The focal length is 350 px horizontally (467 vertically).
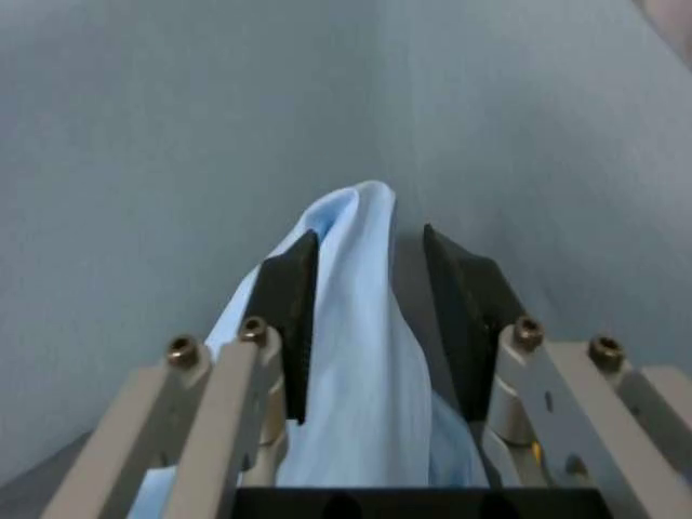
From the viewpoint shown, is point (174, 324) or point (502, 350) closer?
point (502, 350)

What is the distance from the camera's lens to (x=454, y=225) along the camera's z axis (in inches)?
17.09

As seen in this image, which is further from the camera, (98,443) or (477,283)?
(477,283)

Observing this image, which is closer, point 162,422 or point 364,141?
point 162,422

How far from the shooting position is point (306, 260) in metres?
0.120

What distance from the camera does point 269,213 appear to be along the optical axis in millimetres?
422

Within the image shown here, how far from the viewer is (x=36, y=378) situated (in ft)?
1.313

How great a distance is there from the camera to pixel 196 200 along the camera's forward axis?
0.378 metres

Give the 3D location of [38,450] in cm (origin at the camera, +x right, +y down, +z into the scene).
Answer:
(-38.9, 18.0, 44.4)

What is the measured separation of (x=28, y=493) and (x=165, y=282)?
0.845 ft

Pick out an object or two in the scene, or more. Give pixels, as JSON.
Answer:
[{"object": "garment", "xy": [357, 358]}]

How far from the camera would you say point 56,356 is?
39.9 cm

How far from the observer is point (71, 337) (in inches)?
15.60

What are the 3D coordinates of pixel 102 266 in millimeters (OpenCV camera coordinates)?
(-258, 3, 373)

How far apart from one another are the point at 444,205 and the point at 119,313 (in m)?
0.402

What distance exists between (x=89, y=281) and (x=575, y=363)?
44.1 cm

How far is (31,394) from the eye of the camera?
0.406 meters

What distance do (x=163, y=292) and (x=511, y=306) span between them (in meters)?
0.413
